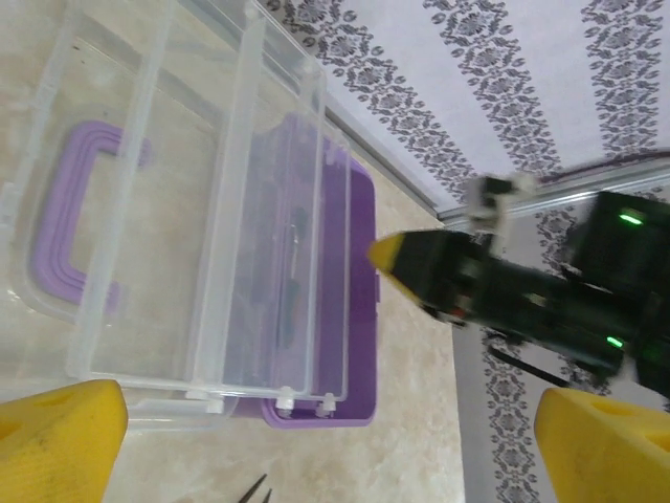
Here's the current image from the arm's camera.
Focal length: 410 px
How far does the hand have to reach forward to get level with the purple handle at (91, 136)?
22.2 cm.
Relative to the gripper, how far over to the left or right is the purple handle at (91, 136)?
Left: 16.8 cm.
